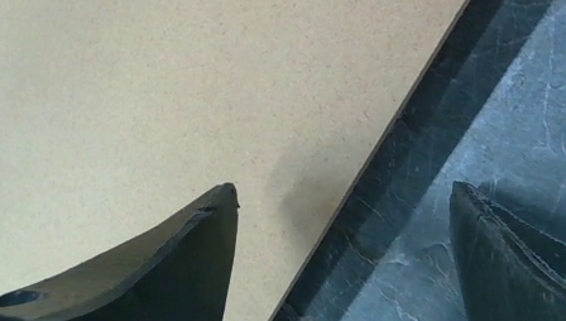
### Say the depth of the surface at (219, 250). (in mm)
130 mm

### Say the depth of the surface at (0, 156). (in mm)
302 mm

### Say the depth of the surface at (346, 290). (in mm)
177 mm

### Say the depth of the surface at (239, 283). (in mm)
195 mm

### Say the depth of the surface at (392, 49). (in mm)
154 mm

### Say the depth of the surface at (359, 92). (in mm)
162 mm

